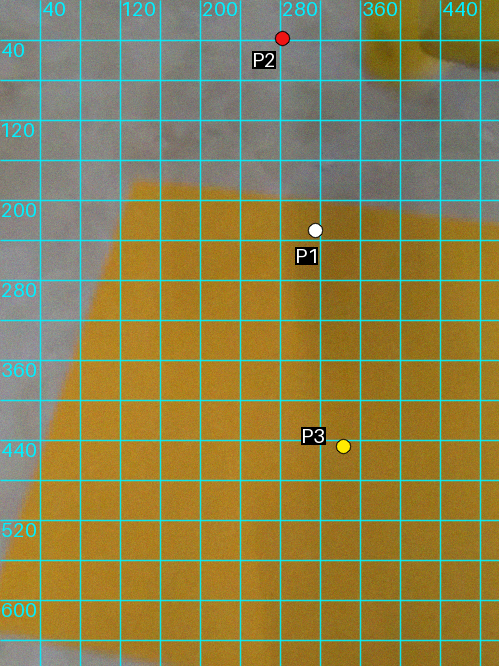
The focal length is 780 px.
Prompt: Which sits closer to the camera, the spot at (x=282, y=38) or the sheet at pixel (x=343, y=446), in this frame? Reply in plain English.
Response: The sheet at pixel (x=343, y=446), by the look of it.

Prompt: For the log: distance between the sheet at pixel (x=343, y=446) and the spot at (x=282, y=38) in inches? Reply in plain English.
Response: Best guess: 9.2 in.

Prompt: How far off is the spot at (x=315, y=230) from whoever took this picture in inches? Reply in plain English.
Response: Looks like 12.6 in.

